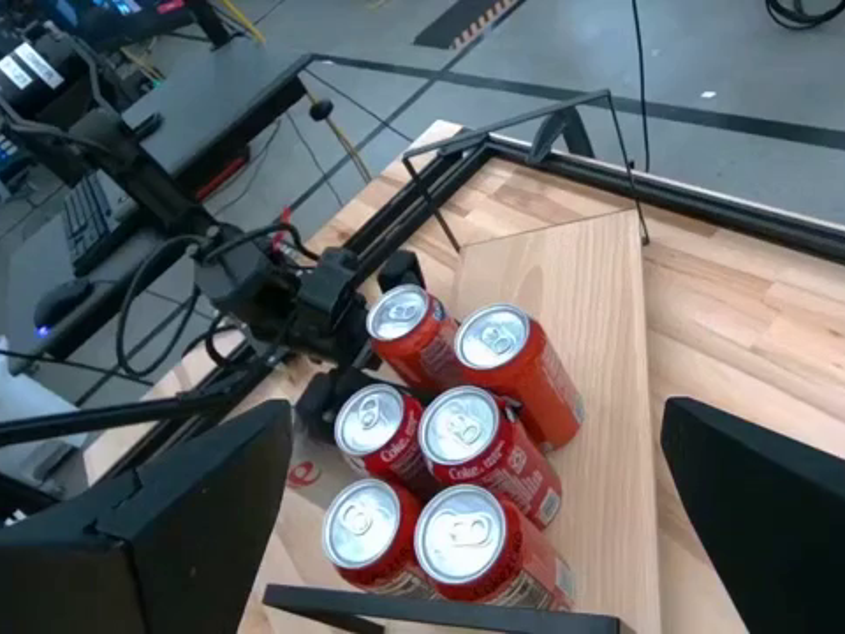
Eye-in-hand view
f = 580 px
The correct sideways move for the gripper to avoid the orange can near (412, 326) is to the right.
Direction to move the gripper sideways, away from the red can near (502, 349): left.
